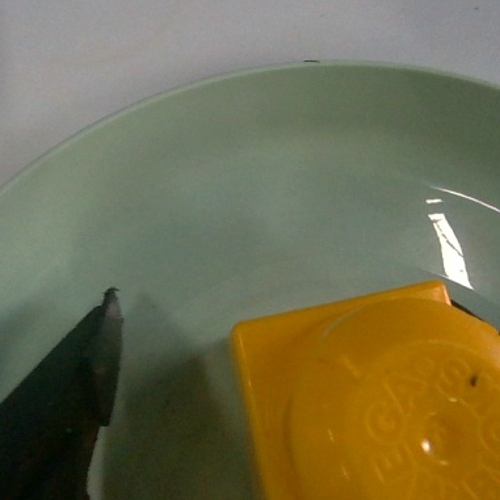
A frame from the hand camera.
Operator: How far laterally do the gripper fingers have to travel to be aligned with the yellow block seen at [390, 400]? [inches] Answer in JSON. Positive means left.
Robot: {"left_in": -0.4}
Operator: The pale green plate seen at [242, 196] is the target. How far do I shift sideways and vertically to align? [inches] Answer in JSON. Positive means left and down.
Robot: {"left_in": 0.2, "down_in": -0.6}
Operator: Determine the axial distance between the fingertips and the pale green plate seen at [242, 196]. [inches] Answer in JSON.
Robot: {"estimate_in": 0.9}
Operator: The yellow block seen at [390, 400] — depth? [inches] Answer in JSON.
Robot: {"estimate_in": 2.5}
